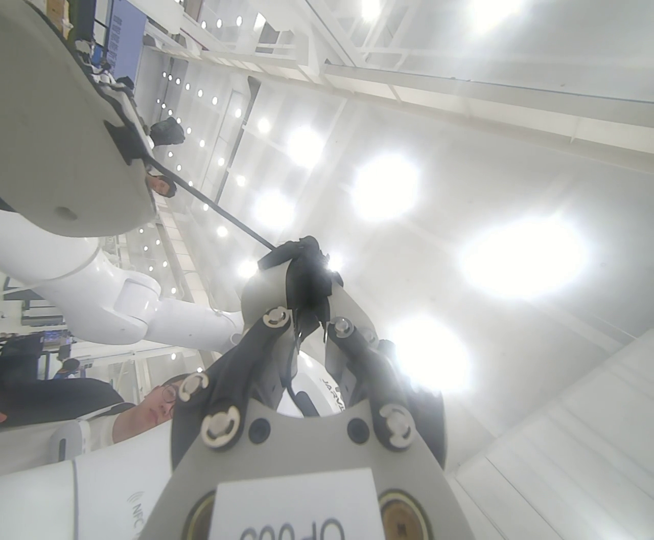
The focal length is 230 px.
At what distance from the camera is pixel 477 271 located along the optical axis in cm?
435.2

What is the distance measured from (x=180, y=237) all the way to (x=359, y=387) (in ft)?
23.454

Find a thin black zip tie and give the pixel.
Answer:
(214, 206)

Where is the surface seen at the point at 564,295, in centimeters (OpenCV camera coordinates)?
(417.8, 44.8, 381.1)

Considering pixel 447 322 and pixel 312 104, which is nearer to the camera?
pixel 447 322

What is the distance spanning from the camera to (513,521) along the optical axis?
430.1 cm

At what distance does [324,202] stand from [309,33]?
128.95 inches

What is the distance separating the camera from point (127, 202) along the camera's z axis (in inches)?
3.01

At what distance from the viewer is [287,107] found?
19.059 feet

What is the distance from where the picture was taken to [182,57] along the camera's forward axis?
6.537 m

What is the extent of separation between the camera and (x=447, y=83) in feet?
13.144

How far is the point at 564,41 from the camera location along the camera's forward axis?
10.841 feet

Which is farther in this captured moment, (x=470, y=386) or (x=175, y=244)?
(x=175, y=244)

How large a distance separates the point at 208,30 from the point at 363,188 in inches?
225.42

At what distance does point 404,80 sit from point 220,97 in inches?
194.12

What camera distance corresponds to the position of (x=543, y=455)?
4139mm

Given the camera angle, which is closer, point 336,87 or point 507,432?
point 507,432

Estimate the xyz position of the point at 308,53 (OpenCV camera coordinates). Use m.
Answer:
(-0.119, -4.533, 4.824)
